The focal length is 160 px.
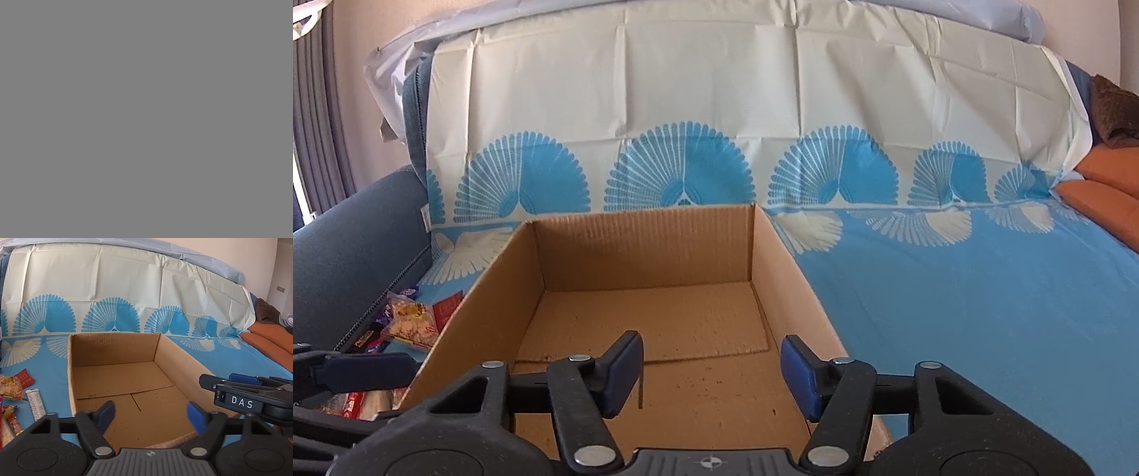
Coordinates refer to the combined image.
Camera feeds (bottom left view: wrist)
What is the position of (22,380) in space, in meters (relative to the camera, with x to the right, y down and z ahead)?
(-0.344, 0.061, 0.349)

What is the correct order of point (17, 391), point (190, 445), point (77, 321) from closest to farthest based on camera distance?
point (190, 445), point (17, 391), point (77, 321)

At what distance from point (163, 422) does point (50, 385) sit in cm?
31.6

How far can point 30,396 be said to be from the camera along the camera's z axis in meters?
0.321

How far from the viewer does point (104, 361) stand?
462mm

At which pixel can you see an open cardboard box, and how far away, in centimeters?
(114,348), 45.3 centimeters

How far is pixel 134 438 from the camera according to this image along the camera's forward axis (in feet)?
0.939

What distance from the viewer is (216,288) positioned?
92.7 centimetres

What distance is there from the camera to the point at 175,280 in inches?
30.42

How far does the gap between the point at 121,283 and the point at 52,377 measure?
48.0 cm

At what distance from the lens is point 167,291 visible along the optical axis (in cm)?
76.6

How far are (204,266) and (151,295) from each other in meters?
0.461

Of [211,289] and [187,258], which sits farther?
[211,289]

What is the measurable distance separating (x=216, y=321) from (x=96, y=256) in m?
0.825

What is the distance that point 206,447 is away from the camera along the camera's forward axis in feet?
0.193

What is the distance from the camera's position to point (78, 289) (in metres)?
0.574

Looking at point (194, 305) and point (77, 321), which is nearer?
point (77, 321)

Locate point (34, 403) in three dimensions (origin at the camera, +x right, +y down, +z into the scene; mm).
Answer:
(-269, 106, 307)
